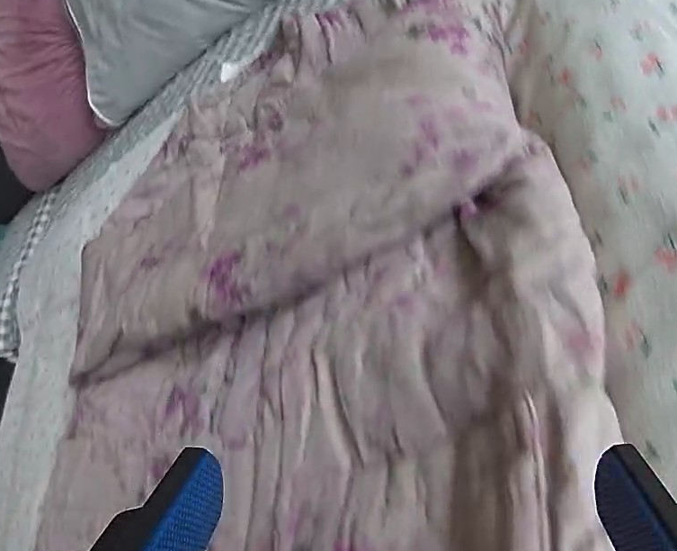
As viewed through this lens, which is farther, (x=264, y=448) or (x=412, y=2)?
(x=412, y=2)

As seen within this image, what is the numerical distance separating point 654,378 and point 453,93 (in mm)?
209

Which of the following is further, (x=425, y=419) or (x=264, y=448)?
(x=264, y=448)

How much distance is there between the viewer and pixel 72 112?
1.104 metres

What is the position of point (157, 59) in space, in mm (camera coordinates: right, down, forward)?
(-339, -391, 925)

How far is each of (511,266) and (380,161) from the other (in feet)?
0.413

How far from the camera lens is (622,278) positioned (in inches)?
8.26

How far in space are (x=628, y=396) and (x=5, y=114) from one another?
4.682ft

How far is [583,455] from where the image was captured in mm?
177

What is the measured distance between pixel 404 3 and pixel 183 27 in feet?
1.924

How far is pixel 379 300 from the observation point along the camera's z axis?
0.304m

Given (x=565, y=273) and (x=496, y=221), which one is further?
(x=496, y=221)

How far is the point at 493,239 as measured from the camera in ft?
0.840

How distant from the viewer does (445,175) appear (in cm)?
29.6

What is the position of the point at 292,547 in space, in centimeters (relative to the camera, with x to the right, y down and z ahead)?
(-2.5, 13.1, 24.6)

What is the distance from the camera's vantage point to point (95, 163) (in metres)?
1.063

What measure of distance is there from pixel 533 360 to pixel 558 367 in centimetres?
1.1

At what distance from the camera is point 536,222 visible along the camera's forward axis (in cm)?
23.9

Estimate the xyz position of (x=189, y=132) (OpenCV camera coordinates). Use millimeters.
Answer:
(-173, -162, 606)

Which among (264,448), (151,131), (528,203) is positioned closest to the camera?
(528,203)

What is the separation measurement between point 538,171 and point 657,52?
0.098 m

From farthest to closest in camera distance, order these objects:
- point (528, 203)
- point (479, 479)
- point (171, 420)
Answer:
point (171, 420), point (528, 203), point (479, 479)

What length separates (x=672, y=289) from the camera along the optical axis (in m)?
0.188
